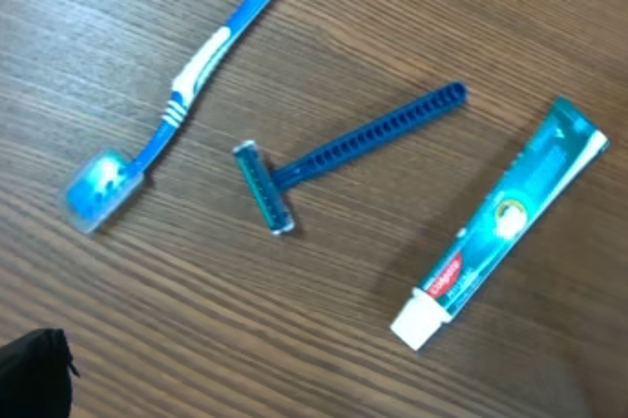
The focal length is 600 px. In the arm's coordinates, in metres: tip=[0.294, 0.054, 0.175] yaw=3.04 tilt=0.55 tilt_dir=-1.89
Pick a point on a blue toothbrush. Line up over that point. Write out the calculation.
Blue toothbrush: pixel (108, 177)
Spot straight below the gripper: (302, 250)
Offset right in the image ≈ -0.086 m
Offset up in the image ≈ 0.032 m
Image right, in the arm's axes = (cos(yaw), sin(yaw)) = (cos(3.04), sin(3.04)) = (-0.995, 0.101)
Image up, in the arm's axes = (-sin(yaw), cos(yaw)) = (-0.101, -0.995)
Move = offset right · image right + offset up · image up = -0.086 · (-0.995, 0.101) + 0.032 · (-0.101, -0.995) = (0.082, -0.041) m
New position = tip + move = (0.294, 0.054) + (0.082, -0.041) = (0.376, 0.013) m
Length of the move = √(0.082² + (-0.041)²) = 0.092 m
Lined up to begin with (within 0.02 m)? 0.092 ≥ 0.02, so no
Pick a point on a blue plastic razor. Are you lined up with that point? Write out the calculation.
Blue plastic razor: pixel (444, 99)
Spot straight below the gripper: (302, 250)
Offset right in the image ≈ 0.066 m
Offset up in the image ≈ 0.072 m
Image right, in the arm's axes = (cos(yaw), sin(yaw)) = (cos(3.04), sin(3.04)) = (-0.995, 0.101)
Image up, in the arm's axes = (-sin(yaw), cos(yaw)) = (-0.101, -0.995)
Move = offset right · image right + offset up · image up = 0.066 · (-0.995, 0.101) + 0.072 · (-0.101, -0.995) = (-0.073, -0.065) m
New position = tip + move = (0.294, 0.054) + (-0.073, -0.065) = (0.221, -0.011) m
Length of the move = √((-0.073)² + (-0.065)²) = 0.098 m
Lined up (within 0.02 m)? 0.098 ≥ 0.02, so no
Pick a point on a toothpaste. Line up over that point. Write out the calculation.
Toothpaste: pixel (566, 145)
Spot straight below the gripper: (302, 250)
Offset right in the image ≈ 0.129 m
Offset up in the image ≈ 0.052 m
Image right, in the arm's axes = (cos(yaw), sin(yaw)) = (cos(3.04), sin(3.04)) = (-0.995, 0.101)
Image up, in the arm's axes = (-sin(yaw), cos(yaw)) = (-0.101, -0.995)
Move = offset right · image right + offset up · image up = 0.129 · (-0.995, 0.101) + 0.052 · (-0.101, -0.995) = (-0.134, -0.039) m
New position = tip + move = (0.294, 0.054) + (-0.134, -0.039) = (0.160, 0.015) m
Length of the move = √((-0.134)² + (-0.039)²) = 0.140 m
Lined up to begin with (within 0.02 m)? 0.140 ≥ 0.02, so no
